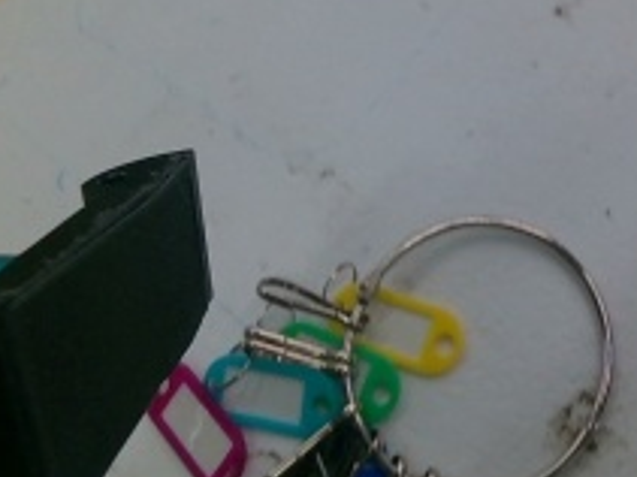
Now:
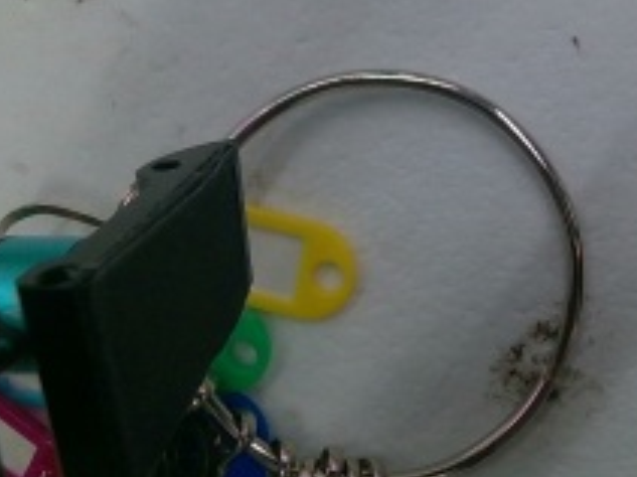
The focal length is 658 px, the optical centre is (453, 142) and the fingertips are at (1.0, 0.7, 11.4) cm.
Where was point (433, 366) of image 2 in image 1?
[508, 418]
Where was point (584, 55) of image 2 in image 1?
[613, 220]
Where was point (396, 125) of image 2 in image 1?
[499, 256]
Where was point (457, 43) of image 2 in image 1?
[538, 209]
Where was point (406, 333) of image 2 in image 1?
[491, 392]
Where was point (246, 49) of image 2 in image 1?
[412, 206]
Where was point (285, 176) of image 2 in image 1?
[425, 281]
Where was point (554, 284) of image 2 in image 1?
[594, 364]
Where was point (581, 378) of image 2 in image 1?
[612, 436]
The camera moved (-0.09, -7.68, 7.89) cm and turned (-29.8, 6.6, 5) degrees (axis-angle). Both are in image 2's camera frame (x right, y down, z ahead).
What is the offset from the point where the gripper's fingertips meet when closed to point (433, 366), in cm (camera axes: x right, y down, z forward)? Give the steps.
Same point in image 1: (508, 418)
Lens distortion: small
Without the rotation = (508, 418) rotated by (29.8, -6.6, -5) degrees = (437, 58)
Shift in y = 58 - 366 = -308 px
Pixels from centre = 58 - 142 = -84 px
Depth = (focal length * move down - pixels from centre * move ahead) / shift = (658 * (-7.68) - (-84) * 7.89) / (-308) = (-5053.44 - (-662.76)) / (-308) = -4390.68 / (-308) = 14.3 cm
Right of the camera = (x - centre x) * depth / focal length = (433 - 453) * 14.3 / 658 = -0.4 cm
Down from the camera = (y - centre y) * depth / focal length = (366 - 142) * 14.3 / 658 = 4.9 cm
Offset = (right, down, depth) - fingertips = (-0.4, 4.9, 14.3) - (1.0, 0.7, 11.4) = (-1.4, 4.2, 2.9) cm
Would the fingertips close on that exact spot? no
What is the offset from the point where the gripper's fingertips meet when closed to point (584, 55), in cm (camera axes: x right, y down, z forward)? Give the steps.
Same point in image 1: (613, 220)
Lens distortion: small
Without the rotation = (613, 220) rotated by (29.8, -6.6, -5) degrees = (533, -148)
Shift in y = -148 - 55 = -203 px
Pixels from centre = -148 - 142 = -290 px
Depth = (focal length * move down - pixels from centre * move ahead) / shift = (658 * (-7.68) - (-290) * 7.89) / (-203) = (-5053.44 - (-2288.1)) / (-203) = -2765.34 / (-203) = 13.6 cm
Right of the camera = (x - centre x) * depth / focal length = (584 - 453) * 13.6 / 658 = 2.7 cm
Down from the camera = (y - centre y) * depth / focal length = (55 - 142) * 13.6 / 658 = -1.8 cm
Offset = (right, down, depth) - fingertips = (2.7, -1.8, 13.6) - (1.0, 0.7, 11.4) = (1.7, -2.5, 2.2) cm
Would the fingertips close on that exact spot? no
